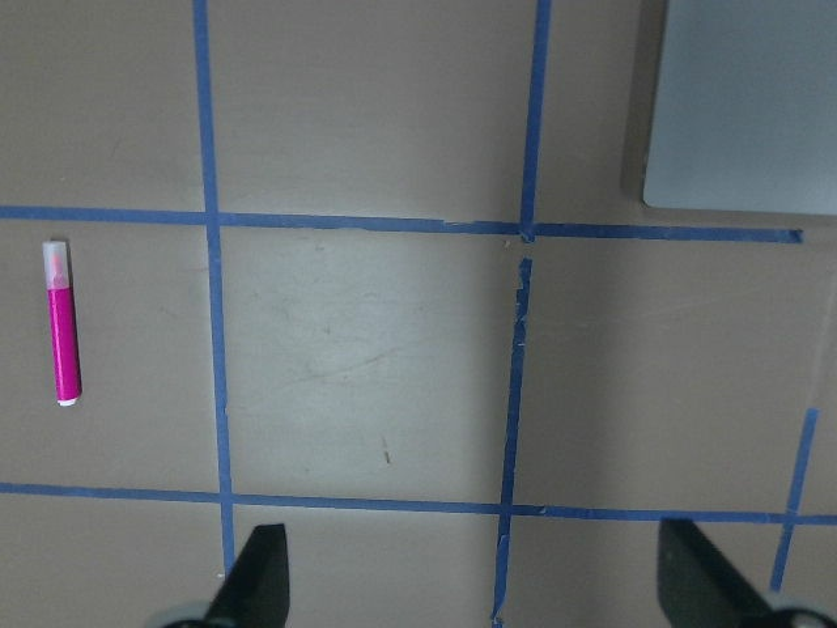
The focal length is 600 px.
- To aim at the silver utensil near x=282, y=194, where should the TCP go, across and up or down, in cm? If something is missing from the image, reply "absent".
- absent
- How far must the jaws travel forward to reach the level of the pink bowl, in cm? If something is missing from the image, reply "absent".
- absent
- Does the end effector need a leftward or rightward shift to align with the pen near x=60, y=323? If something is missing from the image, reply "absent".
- left
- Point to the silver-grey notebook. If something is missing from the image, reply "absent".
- x=746, y=106
